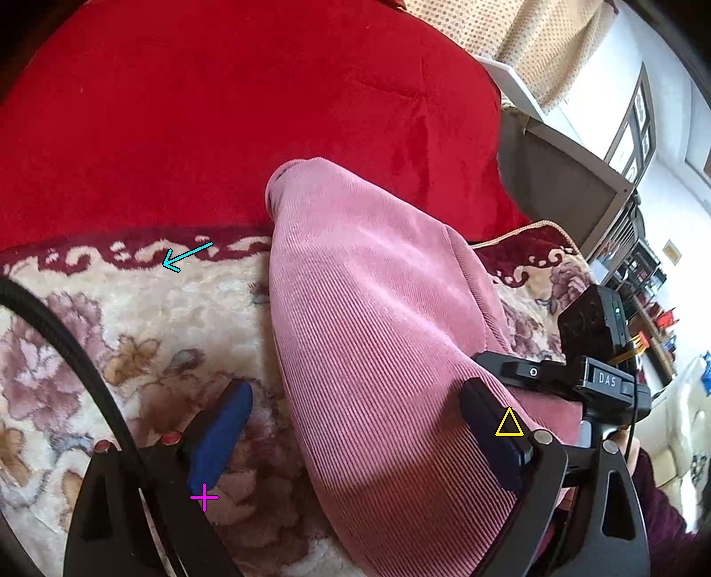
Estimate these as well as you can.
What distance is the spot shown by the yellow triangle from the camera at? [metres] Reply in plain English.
In this image, the depth of the spot shown by the yellow triangle is roughly 0.076 m.
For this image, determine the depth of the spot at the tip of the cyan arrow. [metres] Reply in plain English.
Along the camera's viewing axis, the spot at the tip of the cyan arrow is 0.216 m out.
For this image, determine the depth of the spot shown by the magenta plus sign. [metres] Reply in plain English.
The distance from the camera to the spot shown by the magenta plus sign comes out to 0.108 m.
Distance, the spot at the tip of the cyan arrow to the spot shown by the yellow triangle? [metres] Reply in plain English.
The spot at the tip of the cyan arrow and the spot shown by the yellow triangle are 0.286 m apart.
